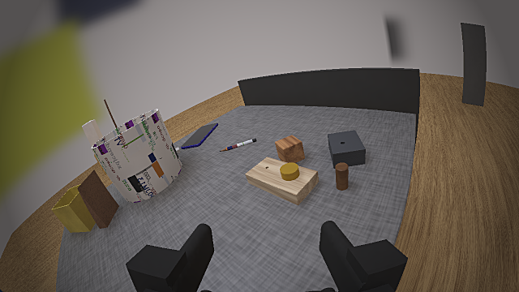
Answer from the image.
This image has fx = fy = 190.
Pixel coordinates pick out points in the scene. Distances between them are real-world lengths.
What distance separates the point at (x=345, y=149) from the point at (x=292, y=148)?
89 millimetres.

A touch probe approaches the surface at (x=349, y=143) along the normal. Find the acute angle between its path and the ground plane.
90 degrees.

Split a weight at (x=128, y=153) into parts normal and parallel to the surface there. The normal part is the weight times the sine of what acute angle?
1 degree.

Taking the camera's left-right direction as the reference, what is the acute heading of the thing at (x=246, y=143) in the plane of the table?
9 degrees.

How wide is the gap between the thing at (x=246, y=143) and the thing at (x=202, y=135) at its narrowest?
109 millimetres.

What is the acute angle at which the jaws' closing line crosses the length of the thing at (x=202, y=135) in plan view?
79 degrees.

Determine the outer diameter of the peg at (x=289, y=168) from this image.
27 millimetres.

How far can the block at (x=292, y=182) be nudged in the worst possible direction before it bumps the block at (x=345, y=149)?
37 millimetres.

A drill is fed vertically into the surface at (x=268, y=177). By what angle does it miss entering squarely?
0 degrees.

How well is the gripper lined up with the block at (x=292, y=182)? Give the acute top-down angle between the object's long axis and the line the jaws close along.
45 degrees.

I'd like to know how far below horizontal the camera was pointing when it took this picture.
27 degrees.

